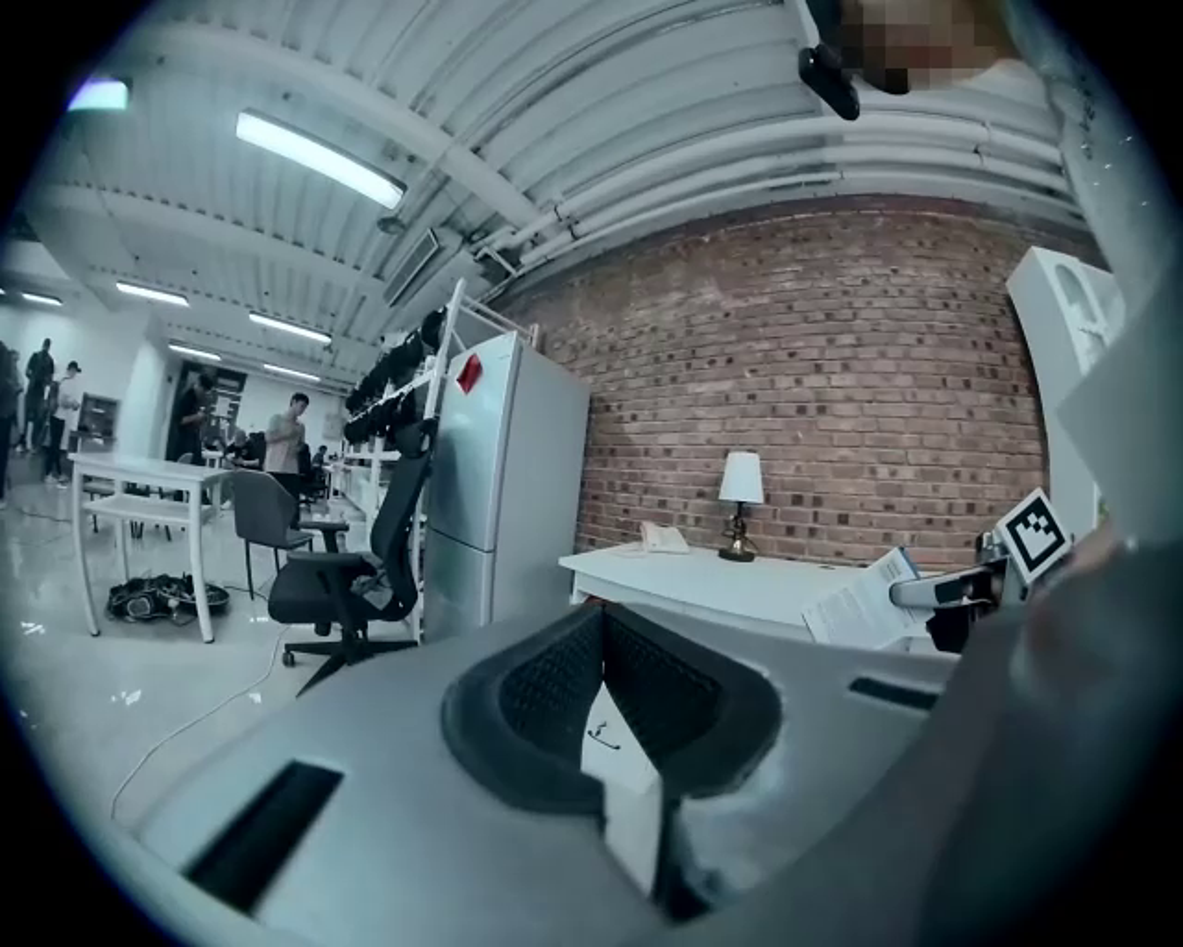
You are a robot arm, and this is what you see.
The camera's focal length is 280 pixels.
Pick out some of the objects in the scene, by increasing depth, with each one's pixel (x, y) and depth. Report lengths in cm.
- white table: [762, 596]; 55.6 cm
- white table lamp: [742, 478]; 89.8 cm
- open book: [655, 539]; 95.6 cm
- white refrigerator: [503, 487]; 99.4 cm
- white metal rack: [361, 487]; 192.6 cm

